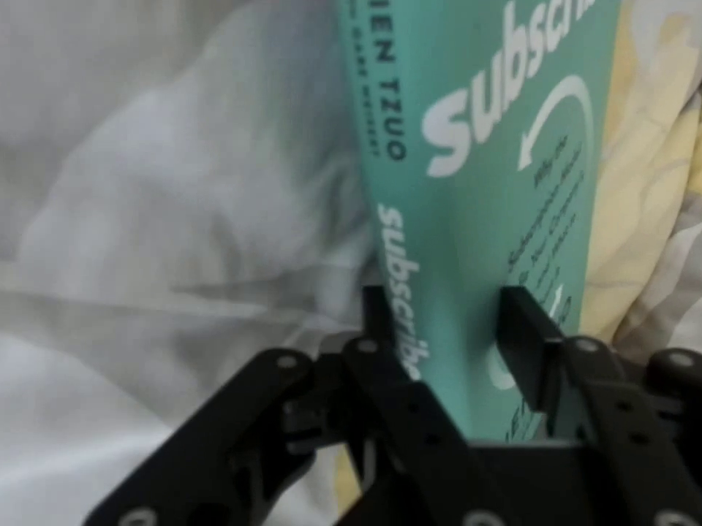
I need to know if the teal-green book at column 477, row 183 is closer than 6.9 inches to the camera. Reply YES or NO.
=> YES
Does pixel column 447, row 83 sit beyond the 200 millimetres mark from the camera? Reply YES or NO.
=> NO
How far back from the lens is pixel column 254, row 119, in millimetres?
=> 123 millimetres
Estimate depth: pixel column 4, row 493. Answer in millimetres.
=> 111 millimetres
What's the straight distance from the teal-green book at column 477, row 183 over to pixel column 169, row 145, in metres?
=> 0.069 metres
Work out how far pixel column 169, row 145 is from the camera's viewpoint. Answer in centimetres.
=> 11.4 centimetres
